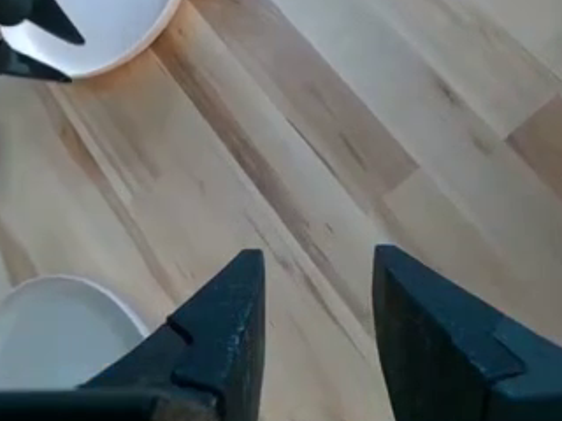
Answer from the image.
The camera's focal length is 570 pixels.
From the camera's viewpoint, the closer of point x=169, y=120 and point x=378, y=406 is point x=378, y=406.
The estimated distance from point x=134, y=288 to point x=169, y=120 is 12.4 centimeters.
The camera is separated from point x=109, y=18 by 43.1 centimeters.
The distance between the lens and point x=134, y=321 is 40.0 centimeters.
